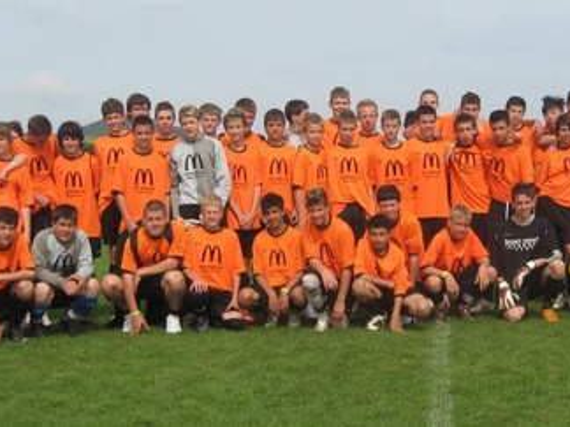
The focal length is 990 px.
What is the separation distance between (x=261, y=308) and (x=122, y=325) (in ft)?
3.85

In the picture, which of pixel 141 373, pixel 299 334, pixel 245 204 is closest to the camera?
pixel 141 373

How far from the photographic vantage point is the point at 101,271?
575 inches

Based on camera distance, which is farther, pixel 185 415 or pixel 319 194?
pixel 319 194

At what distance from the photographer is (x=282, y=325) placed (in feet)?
26.5

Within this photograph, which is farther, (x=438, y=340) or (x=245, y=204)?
(x=245, y=204)

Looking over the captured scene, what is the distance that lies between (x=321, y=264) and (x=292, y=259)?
273 mm

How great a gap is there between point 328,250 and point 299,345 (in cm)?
123

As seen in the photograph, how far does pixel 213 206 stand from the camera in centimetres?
802

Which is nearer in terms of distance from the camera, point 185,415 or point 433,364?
point 185,415

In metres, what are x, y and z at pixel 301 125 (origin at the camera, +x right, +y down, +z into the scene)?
(0.16, -0.83, 9.34)

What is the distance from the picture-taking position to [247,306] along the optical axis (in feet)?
26.8

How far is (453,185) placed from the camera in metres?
9.15

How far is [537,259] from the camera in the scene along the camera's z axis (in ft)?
27.6

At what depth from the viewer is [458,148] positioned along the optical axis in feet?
29.5

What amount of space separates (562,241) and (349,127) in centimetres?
226

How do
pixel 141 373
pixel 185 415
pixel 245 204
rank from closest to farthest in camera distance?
pixel 185 415 < pixel 141 373 < pixel 245 204

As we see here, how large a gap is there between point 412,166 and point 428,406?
162 inches

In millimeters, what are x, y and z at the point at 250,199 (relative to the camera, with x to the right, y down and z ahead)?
(-305, -126, 8863)

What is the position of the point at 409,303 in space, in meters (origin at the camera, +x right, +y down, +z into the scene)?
(0.98, 0.71, 7.77)

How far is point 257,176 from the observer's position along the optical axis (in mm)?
8852

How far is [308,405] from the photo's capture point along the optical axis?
204 inches

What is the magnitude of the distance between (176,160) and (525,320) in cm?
323
